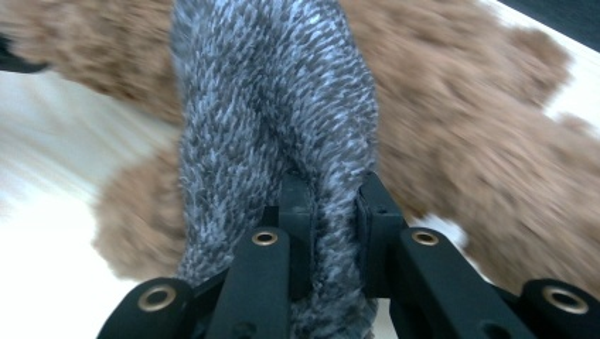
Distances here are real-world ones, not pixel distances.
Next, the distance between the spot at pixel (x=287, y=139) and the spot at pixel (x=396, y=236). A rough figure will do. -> About 40 millimetres.
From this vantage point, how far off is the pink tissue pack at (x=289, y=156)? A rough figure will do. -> Can't see any pink tissue pack.
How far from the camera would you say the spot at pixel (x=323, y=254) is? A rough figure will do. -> About 80 millimetres.
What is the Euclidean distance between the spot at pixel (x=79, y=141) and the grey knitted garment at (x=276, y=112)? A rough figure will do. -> About 181 millimetres.
